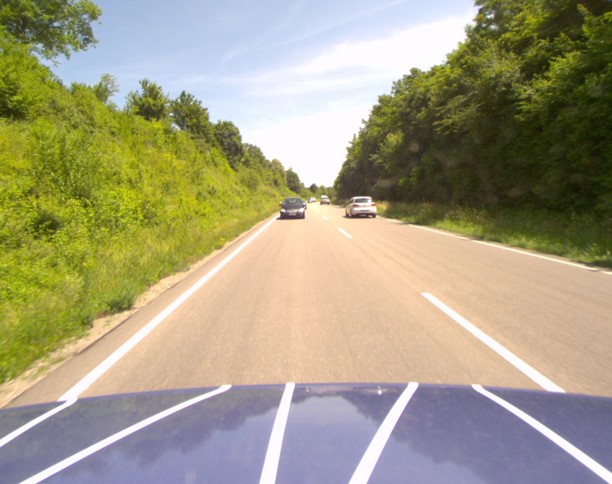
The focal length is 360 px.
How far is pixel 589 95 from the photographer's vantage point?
12.4 m

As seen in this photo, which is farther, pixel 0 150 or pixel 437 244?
pixel 0 150

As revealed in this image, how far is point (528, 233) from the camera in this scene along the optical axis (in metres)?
13.1

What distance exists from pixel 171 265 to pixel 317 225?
41.3 ft

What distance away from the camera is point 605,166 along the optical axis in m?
13.2

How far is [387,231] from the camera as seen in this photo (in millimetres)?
16999

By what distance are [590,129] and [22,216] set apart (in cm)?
1818

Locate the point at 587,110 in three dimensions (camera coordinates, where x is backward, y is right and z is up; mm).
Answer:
(-12654, 9761, 4603)

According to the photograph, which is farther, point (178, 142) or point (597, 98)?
point (178, 142)

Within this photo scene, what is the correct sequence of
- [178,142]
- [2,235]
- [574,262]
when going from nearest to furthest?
[2,235], [574,262], [178,142]

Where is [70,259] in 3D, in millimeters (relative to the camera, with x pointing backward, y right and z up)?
(-8921, -5880, -434)

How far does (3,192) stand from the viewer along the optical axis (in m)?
10.3

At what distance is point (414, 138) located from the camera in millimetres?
41810

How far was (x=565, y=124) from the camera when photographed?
1346 cm

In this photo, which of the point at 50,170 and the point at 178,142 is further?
the point at 178,142

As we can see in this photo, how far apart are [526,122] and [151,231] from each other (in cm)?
1732

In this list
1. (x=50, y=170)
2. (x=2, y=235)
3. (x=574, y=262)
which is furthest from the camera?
(x=50, y=170)

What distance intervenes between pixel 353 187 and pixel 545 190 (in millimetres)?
60373

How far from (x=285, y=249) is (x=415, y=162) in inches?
1146

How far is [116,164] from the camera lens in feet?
59.6

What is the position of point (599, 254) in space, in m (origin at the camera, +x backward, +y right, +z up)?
(-9.22, 7.10, -0.26)

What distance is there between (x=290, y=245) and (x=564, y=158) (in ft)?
37.8

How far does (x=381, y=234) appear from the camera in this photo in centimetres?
1578
